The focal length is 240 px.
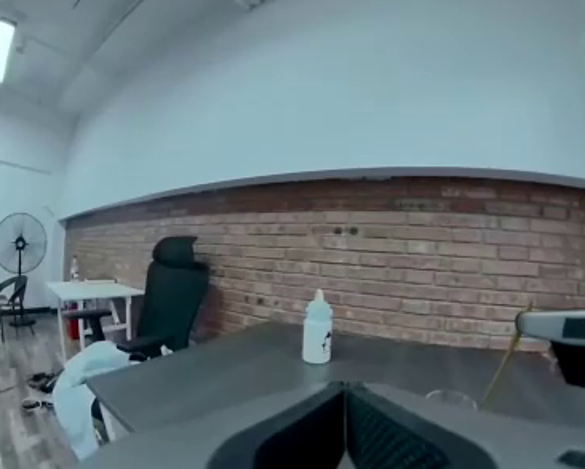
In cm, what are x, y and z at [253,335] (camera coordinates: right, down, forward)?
(-16.3, 38.6, 90.0)

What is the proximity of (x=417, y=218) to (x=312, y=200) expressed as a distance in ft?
1.56

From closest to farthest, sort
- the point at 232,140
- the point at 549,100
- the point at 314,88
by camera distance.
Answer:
1. the point at 549,100
2. the point at 314,88
3. the point at 232,140

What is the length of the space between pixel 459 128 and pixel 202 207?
1.38 m

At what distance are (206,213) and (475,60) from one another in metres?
1.54

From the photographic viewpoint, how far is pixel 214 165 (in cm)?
127.6

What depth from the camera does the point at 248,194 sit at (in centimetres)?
130.6

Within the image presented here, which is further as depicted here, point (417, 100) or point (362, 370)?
point (417, 100)

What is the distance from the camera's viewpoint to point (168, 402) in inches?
16.84

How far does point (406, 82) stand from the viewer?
0.83 m

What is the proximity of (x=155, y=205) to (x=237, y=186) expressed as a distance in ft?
2.86

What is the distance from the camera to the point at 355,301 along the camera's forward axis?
37.04 inches

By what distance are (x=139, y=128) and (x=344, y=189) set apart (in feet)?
5.95

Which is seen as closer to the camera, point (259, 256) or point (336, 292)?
point (336, 292)

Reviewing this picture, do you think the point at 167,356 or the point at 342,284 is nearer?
the point at 167,356

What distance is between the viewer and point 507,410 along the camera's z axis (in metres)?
0.30

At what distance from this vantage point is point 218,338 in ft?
2.74

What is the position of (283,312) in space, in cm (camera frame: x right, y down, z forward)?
(-4.9, 36.5, 110.1)

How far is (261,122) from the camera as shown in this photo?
116.1 cm

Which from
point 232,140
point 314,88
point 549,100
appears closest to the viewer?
point 549,100

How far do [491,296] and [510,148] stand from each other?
55.6cm

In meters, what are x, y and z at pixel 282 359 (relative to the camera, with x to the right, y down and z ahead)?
(-0.043, 0.375, 0.679)

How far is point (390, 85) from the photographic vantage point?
0.86 m
